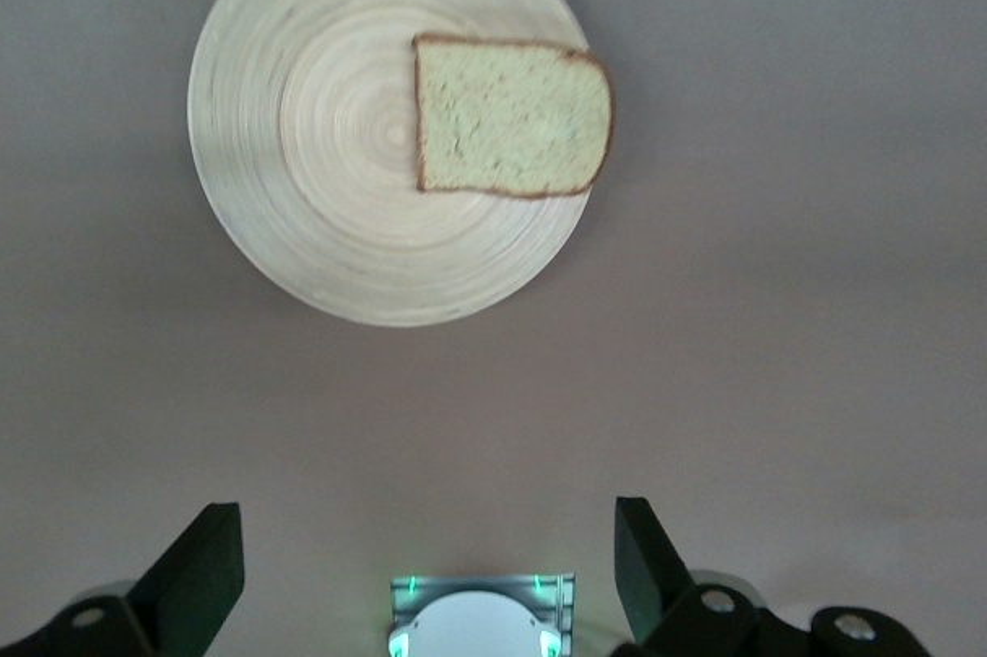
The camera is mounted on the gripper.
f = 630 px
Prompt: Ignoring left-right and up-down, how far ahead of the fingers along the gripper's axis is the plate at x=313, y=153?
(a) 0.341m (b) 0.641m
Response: (a) 0.341m

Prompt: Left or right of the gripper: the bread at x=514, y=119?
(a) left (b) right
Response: (b) right

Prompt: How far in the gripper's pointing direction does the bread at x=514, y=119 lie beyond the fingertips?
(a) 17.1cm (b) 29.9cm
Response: (b) 29.9cm

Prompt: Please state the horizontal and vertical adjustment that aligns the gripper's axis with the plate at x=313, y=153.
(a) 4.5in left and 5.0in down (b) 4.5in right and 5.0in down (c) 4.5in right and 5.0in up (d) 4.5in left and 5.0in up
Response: (d) 4.5in left and 5.0in up

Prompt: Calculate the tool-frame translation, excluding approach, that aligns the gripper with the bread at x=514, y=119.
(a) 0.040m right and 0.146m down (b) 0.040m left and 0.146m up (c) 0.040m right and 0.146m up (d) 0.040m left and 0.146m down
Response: (c) 0.040m right and 0.146m up

